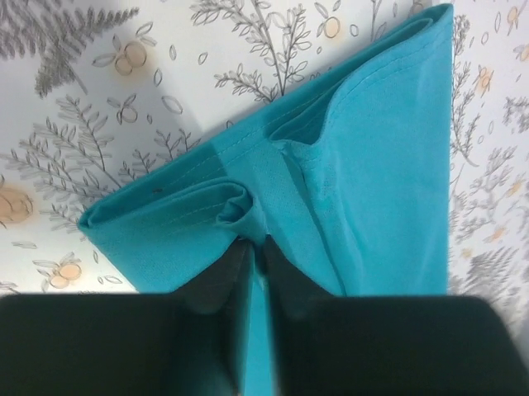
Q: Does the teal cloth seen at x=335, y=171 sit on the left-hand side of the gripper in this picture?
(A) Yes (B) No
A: (B) No
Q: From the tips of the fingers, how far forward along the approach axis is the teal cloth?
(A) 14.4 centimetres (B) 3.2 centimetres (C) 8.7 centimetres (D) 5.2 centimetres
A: (D) 5.2 centimetres
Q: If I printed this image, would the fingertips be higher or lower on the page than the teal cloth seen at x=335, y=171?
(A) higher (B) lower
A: (B) lower
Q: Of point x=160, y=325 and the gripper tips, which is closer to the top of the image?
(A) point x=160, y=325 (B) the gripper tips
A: (B) the gripper tips
